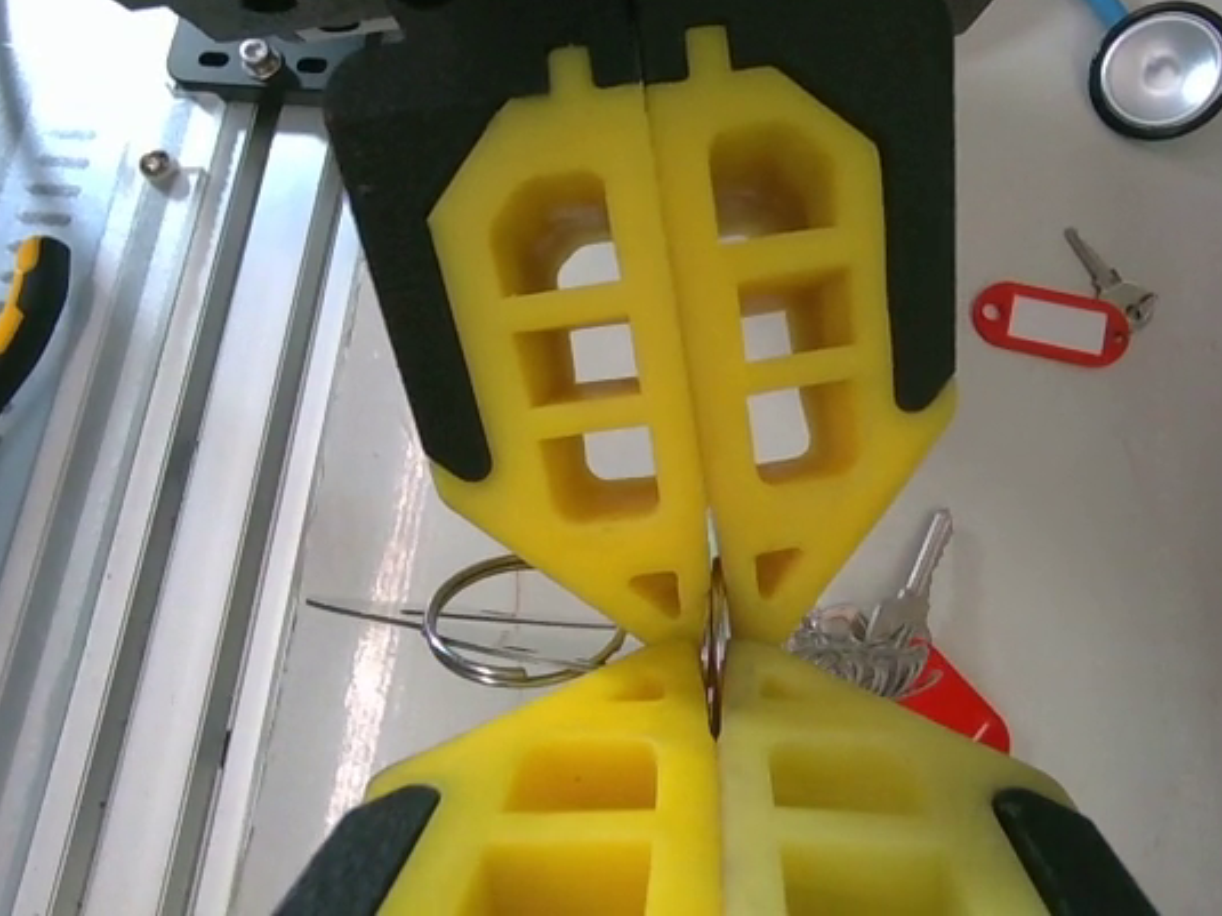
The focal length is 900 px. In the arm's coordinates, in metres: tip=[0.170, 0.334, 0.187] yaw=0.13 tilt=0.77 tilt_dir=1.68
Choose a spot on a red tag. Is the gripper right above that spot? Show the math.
Red tag: at (1031, 320)
Going straight down, the gripper lands at: (698, 664)
Gap right in the image ≈ 0.105 m
Gap up in the image ≈ 0.105 m
Image right, in the arm's axes = (cos(yaw), sin(yaw)) = (cos(0.13), sin(0.13)) = (0.992, 0.130)
Image up, in the arm's axes = (-sin(yaw), cos(yaw)) = (-0.130, 0.992)
Move = gap right * image right + gap up * image up = 0.105 * (0.992, 0.130) + 0.105 * (-0.130, 0.992) = (0.091, 0.118) m
New position = tip + move = (0.170, 0.334) + (0.091, 0.118) = (0.261, 0.452) m
Distance to move = sqrt(0.091^2 + 0.118^2) = 0.149 m
Lined up (within 0.02 m)? 0.149 >= 0.02, so no
